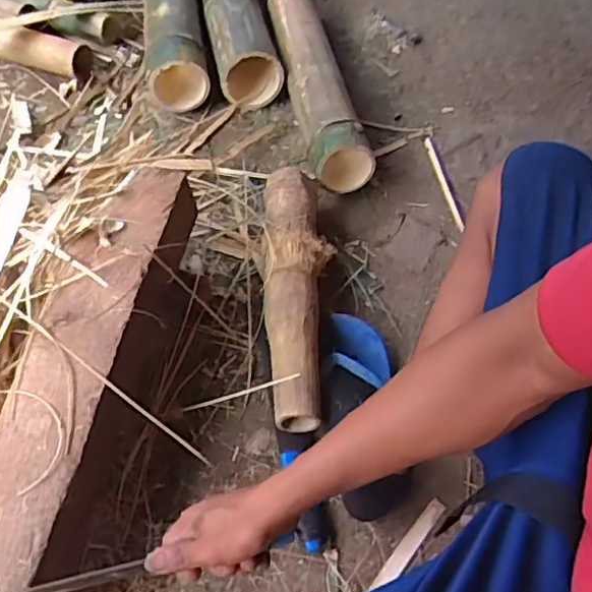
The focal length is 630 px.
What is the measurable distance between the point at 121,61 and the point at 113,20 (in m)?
0.11

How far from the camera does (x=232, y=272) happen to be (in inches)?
39.80

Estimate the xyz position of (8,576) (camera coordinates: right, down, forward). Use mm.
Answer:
(-282, 275, 620)

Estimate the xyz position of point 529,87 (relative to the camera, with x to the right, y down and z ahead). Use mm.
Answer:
(511, -455, 1384)

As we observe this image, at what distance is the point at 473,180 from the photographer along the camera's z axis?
1.17 m

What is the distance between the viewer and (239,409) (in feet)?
2.86

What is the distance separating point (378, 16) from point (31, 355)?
3.816 ft

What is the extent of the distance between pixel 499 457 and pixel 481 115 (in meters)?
0.98

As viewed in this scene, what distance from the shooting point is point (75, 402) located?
27.93 inches

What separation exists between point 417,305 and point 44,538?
2.048 feet

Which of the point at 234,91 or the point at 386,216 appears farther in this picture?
the point at 234,91

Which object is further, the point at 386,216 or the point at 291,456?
the point at 386,216

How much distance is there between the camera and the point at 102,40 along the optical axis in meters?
1.38

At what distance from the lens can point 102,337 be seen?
746 mm

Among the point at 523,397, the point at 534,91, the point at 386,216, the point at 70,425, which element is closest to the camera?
the point at 523,397

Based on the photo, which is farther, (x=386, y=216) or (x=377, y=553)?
(x=386, y=216)

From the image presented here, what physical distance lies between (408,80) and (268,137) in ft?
1.24

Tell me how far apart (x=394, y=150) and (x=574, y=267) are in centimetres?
86.4

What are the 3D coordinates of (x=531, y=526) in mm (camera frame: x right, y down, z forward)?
(160, 157, 430)

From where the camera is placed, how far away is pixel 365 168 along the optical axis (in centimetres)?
109.2

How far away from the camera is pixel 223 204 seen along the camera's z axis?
1.09 metres

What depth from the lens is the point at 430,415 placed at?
48.9cm

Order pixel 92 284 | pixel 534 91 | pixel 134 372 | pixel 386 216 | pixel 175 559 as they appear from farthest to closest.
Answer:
pixel 534 91 > pixel 386 216 > pixel 134 372 > pixel 92 284 > pixel 175 559
